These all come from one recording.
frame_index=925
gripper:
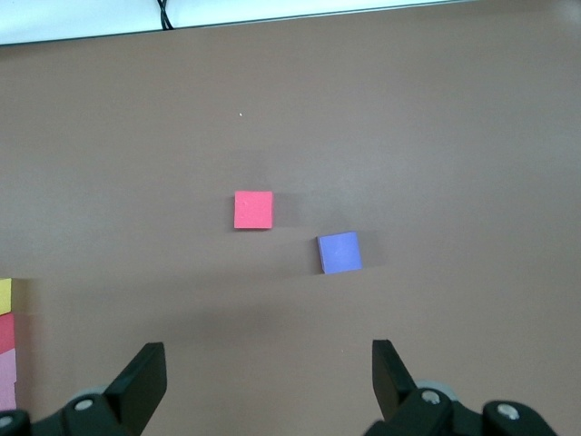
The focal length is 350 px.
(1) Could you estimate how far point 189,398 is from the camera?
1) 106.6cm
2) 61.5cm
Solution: 2)
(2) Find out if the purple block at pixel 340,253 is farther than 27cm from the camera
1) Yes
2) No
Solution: 1)
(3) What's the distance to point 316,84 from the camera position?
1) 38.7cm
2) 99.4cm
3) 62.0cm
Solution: 3)
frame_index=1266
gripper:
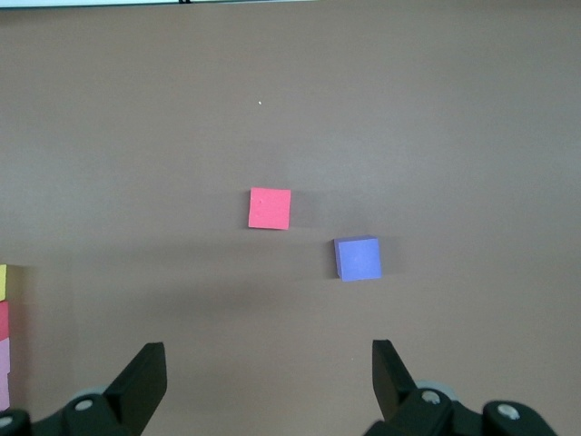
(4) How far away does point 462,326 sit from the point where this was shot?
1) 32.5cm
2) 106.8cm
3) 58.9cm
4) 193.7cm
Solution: 3)
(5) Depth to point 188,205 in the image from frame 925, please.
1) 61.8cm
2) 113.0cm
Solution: 1)
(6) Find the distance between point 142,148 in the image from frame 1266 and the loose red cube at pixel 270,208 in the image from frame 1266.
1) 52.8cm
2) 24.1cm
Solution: 2)
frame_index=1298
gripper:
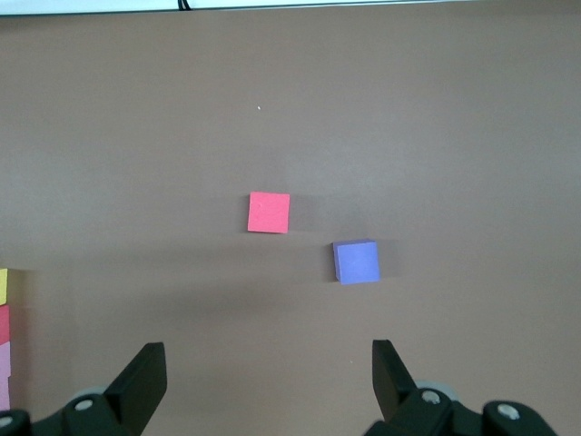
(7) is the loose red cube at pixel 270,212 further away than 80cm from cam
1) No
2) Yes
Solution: 1)
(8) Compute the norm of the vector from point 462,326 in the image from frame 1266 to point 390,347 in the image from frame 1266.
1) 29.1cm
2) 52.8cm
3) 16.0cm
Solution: 2)
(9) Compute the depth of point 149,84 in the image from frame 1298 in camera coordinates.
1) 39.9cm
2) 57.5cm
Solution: 2)
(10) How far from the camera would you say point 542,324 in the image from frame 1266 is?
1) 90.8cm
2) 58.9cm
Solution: 2)
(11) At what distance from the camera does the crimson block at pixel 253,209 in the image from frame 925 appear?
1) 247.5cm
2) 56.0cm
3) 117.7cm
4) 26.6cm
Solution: 2)
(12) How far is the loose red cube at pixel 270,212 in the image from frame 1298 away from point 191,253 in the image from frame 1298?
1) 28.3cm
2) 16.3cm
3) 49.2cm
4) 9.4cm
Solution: 2)
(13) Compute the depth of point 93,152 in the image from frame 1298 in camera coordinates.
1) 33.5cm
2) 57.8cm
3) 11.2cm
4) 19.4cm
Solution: 2)
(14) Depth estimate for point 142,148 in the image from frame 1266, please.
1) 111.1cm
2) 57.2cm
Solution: 2)
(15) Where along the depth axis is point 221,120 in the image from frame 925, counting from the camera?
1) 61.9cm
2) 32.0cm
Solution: 1)
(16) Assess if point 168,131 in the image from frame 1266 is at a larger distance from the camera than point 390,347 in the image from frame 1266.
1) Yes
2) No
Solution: 1)
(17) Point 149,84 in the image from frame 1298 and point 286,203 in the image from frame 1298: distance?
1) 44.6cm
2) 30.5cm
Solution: 2)
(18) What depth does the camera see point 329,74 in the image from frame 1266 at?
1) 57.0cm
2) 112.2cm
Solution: 1)
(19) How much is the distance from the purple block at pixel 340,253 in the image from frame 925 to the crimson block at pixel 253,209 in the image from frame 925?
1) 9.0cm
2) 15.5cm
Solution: 2)
